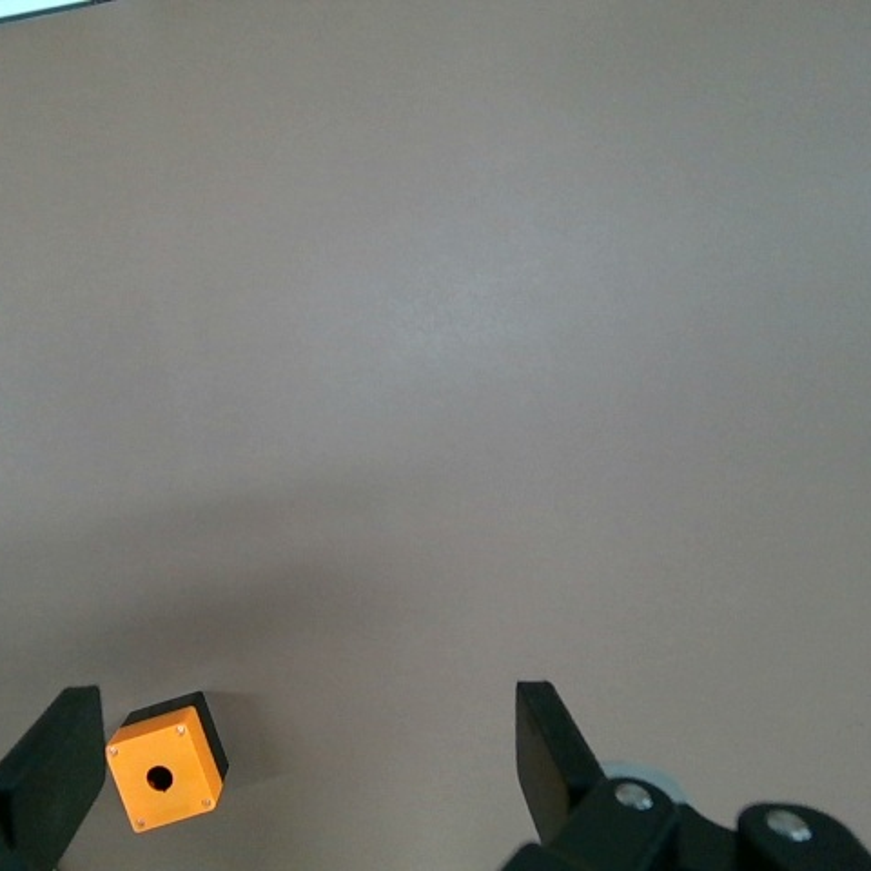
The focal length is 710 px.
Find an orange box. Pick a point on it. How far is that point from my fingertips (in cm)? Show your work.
Where the fingertips would meet: at (310, 694), depth: about 16.4 cm
Orange box: at (164, 753), depth: about 56.6 cm
Forward = object depth - fingertip depth = 56.6 - 16.4 = 40.2 cm
Right of the fingertips: about -14.5 cm
Down from the fingertips: about 19.6 cm
Distance = sqrt(forward^2 + right^2 + down^2) = sqrt(40.2^2 + (-14.5)^2 + 19.6^2) = 47.0 cm
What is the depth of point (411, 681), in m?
0.625
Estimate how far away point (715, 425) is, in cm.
60.5
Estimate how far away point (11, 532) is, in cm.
61.7
